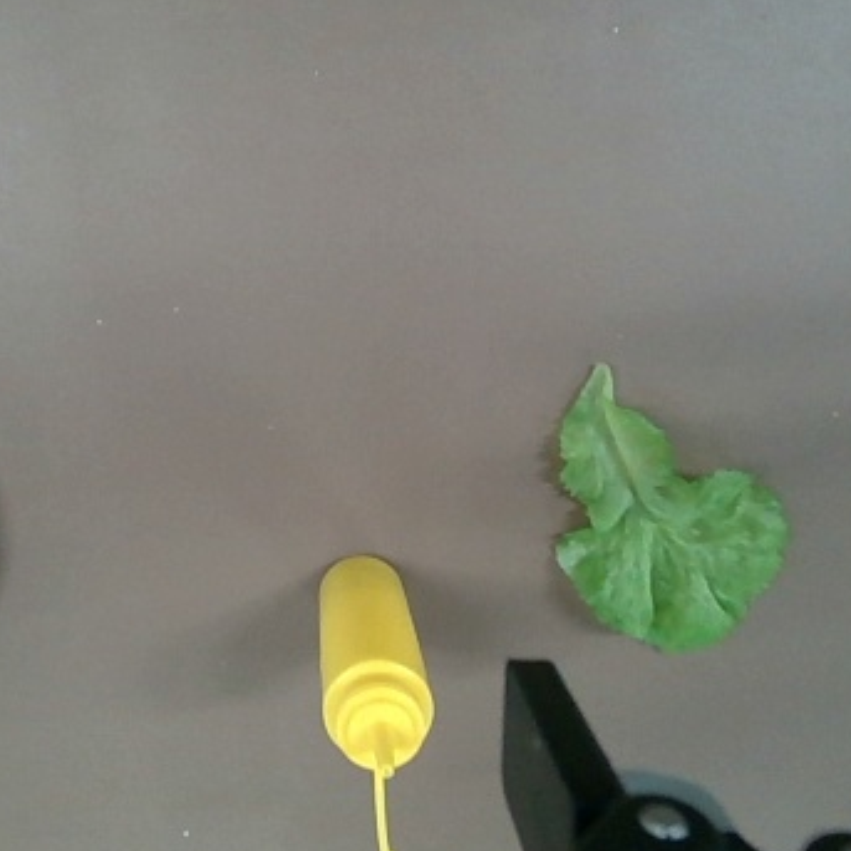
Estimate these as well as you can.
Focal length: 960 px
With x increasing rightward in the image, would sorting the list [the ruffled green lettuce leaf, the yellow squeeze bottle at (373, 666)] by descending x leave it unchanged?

Yes

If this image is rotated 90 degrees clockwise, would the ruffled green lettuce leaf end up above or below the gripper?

Below

